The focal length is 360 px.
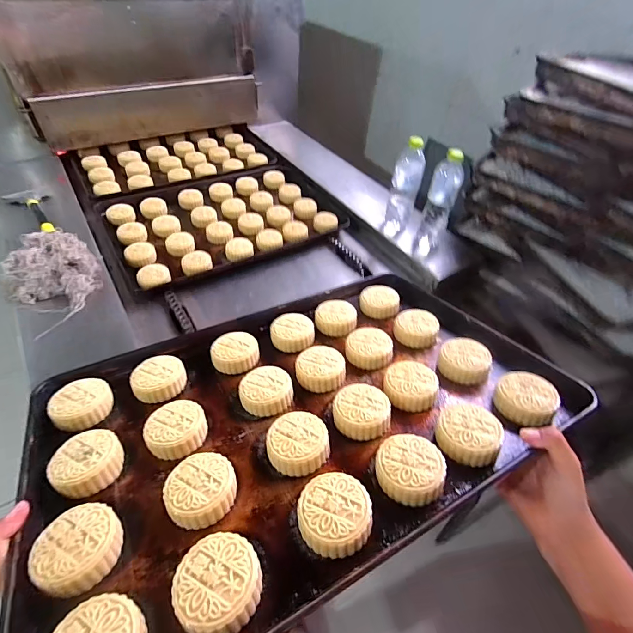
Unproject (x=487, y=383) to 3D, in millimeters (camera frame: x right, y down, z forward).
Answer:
(233, 91, 492)

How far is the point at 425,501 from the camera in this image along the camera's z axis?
348mm

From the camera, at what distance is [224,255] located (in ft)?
2.972

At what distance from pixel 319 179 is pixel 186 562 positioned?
3.527ft

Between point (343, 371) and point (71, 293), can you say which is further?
point (71, 293)

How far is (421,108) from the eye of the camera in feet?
5.258

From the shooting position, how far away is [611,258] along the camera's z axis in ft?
2.716

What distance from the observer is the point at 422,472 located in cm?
35.1

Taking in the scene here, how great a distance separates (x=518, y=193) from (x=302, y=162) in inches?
26.41

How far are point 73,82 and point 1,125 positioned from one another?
235mm

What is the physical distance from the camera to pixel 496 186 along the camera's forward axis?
90.0 centimetres

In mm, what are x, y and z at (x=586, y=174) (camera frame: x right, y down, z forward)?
(591, -311, 791)

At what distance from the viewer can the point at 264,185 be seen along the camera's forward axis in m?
1.134

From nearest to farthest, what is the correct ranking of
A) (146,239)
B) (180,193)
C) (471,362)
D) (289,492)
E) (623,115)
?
(289,492), (471,362), (623,115), (146,239), (180,193)

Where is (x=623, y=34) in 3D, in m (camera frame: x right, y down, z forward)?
(0.884, -0.811, 1.040)

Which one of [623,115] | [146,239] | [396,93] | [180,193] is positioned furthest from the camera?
[396,93]

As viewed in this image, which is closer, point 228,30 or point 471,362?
point 471,362

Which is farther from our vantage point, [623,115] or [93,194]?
[93,194]

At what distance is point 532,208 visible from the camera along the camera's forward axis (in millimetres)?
897

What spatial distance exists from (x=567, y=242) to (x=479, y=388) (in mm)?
634

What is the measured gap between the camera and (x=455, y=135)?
1513mm

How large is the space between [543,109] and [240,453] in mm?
897

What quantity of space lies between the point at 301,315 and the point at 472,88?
1333 millimetres
